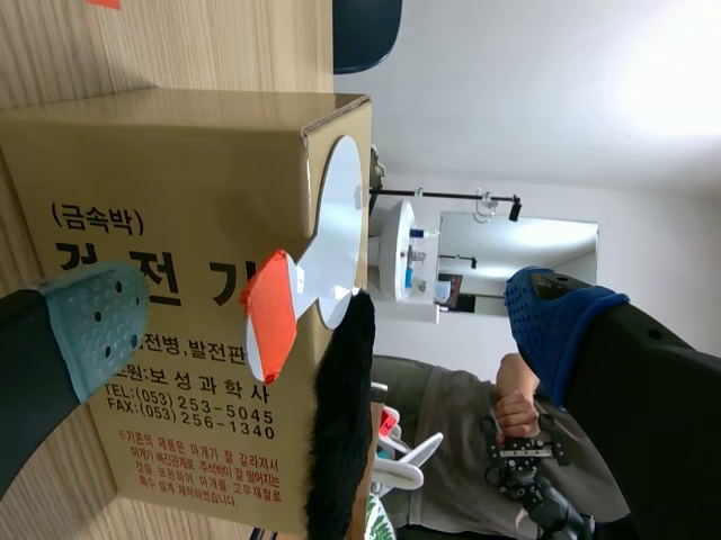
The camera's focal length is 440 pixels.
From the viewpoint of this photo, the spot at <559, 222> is 2.5 m away.
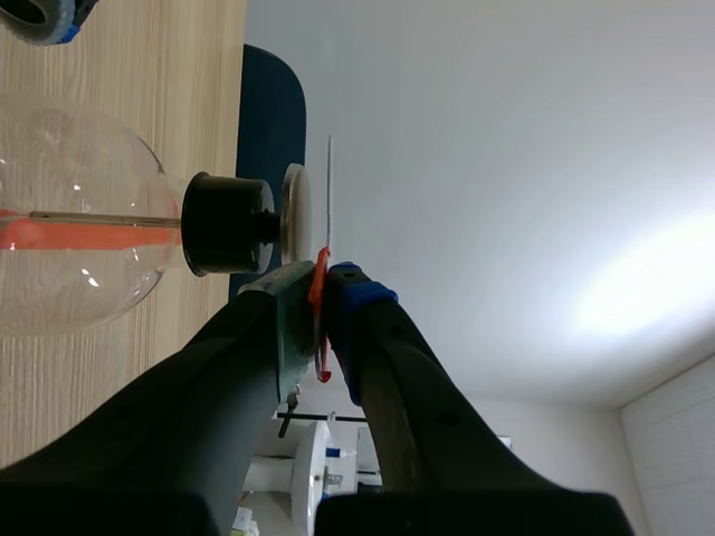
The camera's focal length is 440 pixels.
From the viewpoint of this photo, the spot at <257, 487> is 2.1 m away.
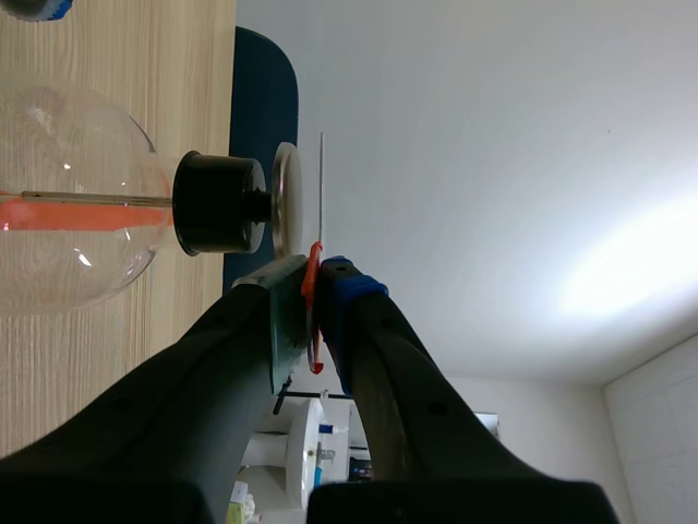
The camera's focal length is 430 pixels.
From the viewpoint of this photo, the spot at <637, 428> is 2.2 m away.
